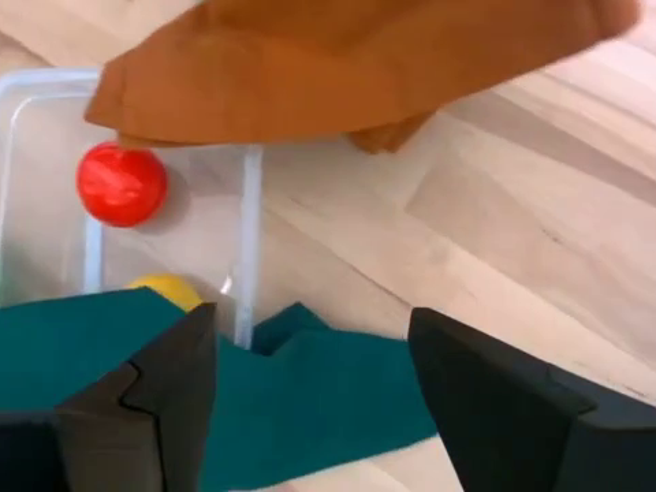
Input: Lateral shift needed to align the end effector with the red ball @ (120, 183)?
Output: left: 0.103 meters
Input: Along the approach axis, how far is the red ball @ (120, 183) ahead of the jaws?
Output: 0.171 meters
